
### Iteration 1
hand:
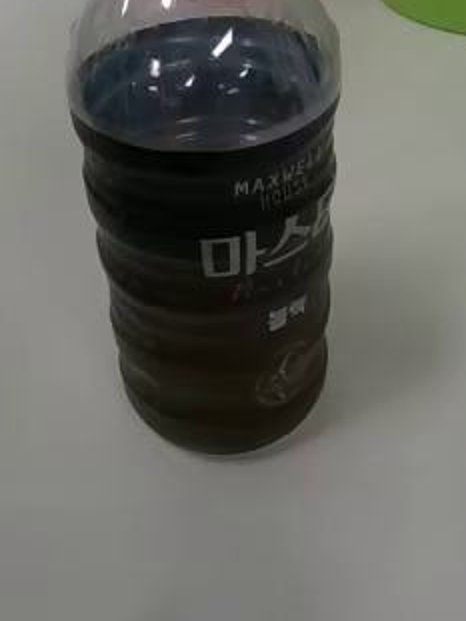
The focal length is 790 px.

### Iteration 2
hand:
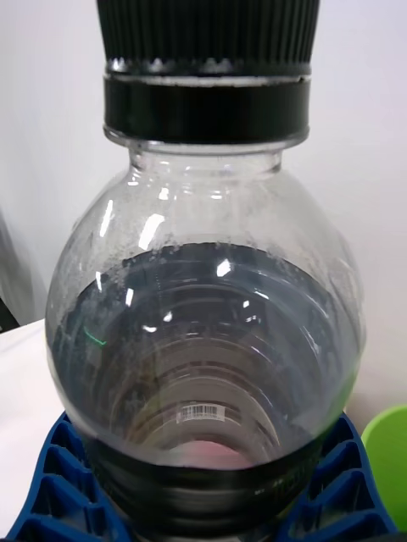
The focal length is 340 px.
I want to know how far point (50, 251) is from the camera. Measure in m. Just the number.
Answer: 1.131
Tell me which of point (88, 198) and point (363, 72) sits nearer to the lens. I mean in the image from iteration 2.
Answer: point (363, 72)
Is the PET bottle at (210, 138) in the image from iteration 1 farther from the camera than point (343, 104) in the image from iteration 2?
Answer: no
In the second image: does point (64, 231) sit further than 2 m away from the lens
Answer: no
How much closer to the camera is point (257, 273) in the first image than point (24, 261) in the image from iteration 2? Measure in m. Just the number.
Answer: 1.217
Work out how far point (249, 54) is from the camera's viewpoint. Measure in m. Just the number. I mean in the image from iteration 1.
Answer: 0.168
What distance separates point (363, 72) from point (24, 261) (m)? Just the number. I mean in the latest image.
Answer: 1.447
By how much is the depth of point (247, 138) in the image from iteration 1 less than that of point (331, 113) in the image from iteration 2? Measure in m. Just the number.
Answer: 0.148
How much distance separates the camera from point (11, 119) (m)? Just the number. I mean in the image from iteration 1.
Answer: 0.402
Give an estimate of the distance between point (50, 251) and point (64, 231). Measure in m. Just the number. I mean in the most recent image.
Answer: 0.185
